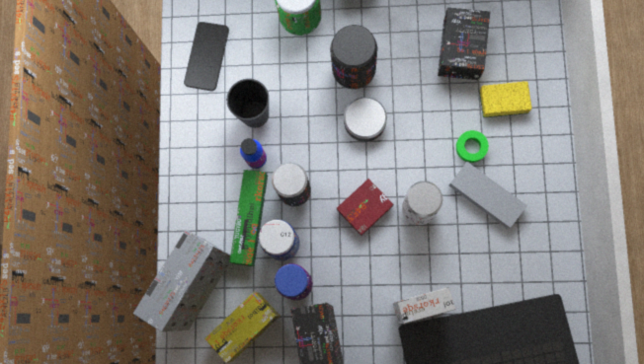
- How far away from the viewer does the box near [249, 218] sit?
- 4.7 feet
- Camera distance of the block near [487, 195]?
- 4.7 feet
- Based on this photo, what's the distance between the box near [249, 218] and the jar near [298, 3]?
- 1.4 feet
- From where this photo was taken, how far away is pixel [286, 279]?
- 4.3 feet
- Estimate the distance from the camera to the jar near [298, 3].
- 4.6 feet
- Find the depth of pixel [149, 93].
- 7.3 feet
- need distance pixel [286, 279] to the block near [487, 195]
- 1.4 feet
- Give me the depth of pixel [378, 194].
- 4.7 feet
